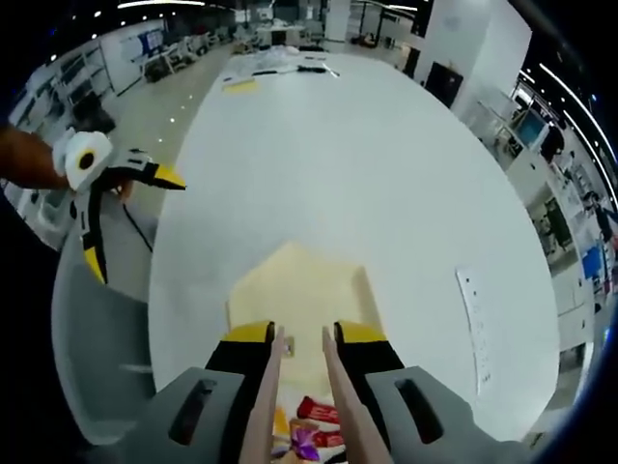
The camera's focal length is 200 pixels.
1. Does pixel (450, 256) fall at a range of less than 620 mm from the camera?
Yes
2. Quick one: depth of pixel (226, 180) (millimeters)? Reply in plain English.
The camera sees pixel (226, 180) at a depth of 399 mm.
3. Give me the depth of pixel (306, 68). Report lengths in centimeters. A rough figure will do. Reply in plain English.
Pixel (306, 68) appears at a camera distance of 77 cm.
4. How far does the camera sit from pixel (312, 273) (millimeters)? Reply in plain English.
From where the picture was taken, pixel (312, 273) is about 308 mm away.
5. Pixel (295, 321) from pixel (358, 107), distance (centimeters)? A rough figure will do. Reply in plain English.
The Euclidean distance from pixel (295, 321) to pixel (358, 107) measures 67 cm.
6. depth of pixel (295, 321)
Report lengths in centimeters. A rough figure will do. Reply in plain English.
From the lens, pixel (295, 321) is about 27 cm away.
